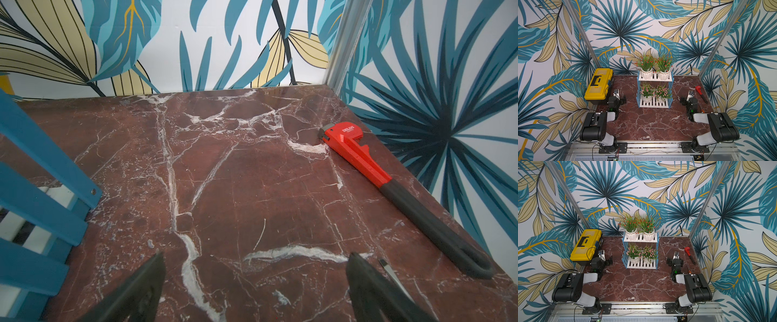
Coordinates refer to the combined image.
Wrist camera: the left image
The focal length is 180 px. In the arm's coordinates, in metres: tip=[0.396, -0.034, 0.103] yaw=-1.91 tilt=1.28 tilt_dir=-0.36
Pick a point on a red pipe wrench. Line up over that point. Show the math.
Red pipe wrench: pixel (353, 148)
Going straight down, the gripper lands at: (251, 302)
Gap right in the image ≈ 0.147 m
Gap up in the image ≈ 0.172 m
Image right, in the arm's axes = (cos(yaw), sin(yaw)) = (cos(-1.91), sin(-1.91)) = (-0.333, -0.943)
Image up, in the arm's axes = (-sin(yaw), cos(yaw)) = (0.943, -0.333)
Move = gap right × image right + gap up × image up = 0.147 × (-0.333, -0.943) + 0.172 × (0.943, -0.333) = (0.113, -0.196) m
Goal = tip + move = (0.396, -0.034) + (0.113, -0.196) = (0.509, -0.230) m
Distance to move = √(0.113² + (-0.196)²) = 0.226 m
Already lined up (within 0.02 m)? 0.226 ≥ 0.02, so no
